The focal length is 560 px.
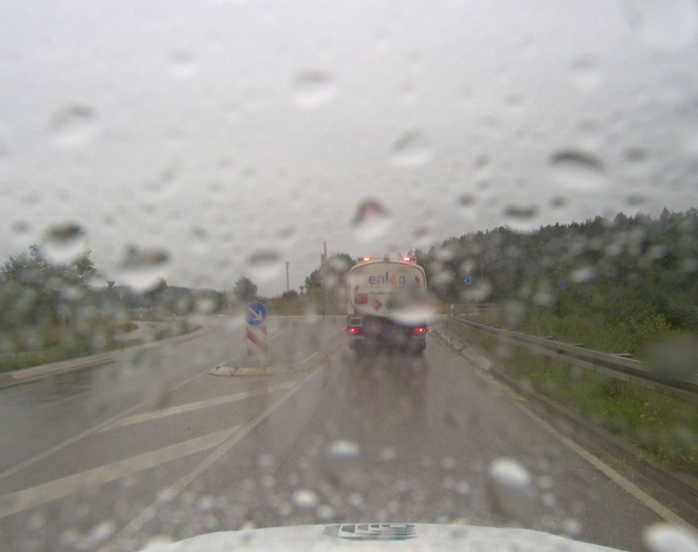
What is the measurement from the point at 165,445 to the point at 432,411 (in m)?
11.1

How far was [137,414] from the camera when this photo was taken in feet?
27.6

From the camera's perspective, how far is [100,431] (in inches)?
288

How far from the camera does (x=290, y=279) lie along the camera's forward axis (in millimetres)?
14020

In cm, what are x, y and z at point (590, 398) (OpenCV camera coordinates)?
(317, 160, 722)

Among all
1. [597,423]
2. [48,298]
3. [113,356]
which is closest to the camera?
[597,423]

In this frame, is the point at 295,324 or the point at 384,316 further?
the point at 384,316

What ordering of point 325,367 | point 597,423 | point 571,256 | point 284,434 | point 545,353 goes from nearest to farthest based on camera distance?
1. point 597,423
2. point 545,353
3. point 284,434
4. point 325,367
5. point 571,256

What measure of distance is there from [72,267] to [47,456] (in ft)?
105

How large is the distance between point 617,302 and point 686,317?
8360 millimetres

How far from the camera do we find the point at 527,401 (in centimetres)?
907

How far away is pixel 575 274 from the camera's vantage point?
71.1 meters

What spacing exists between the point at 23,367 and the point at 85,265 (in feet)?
69.7

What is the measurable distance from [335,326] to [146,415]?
8972 millimetres

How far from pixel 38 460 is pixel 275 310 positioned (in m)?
8.35

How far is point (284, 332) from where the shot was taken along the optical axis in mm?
14007

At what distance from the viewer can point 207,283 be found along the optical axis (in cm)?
1382

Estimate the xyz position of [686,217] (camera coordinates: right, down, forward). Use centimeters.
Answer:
(4172, -708, 6916)

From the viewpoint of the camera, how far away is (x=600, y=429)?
6.20m

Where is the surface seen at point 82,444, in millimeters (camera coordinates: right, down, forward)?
(-3110, 1947, 6500)

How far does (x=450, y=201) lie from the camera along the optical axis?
16.7 metres

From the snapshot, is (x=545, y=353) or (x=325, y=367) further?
(x=325, y=367)

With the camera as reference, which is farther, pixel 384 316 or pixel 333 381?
pixel 384 316
